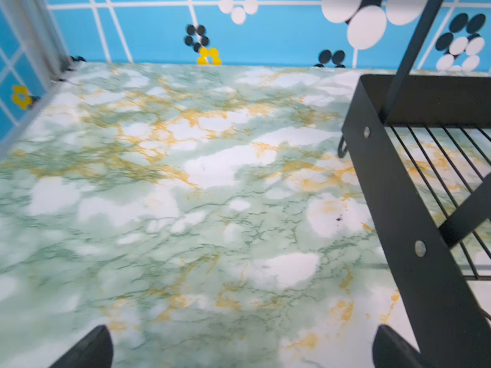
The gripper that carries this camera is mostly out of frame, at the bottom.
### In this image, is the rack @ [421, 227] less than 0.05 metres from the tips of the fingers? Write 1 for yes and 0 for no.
0

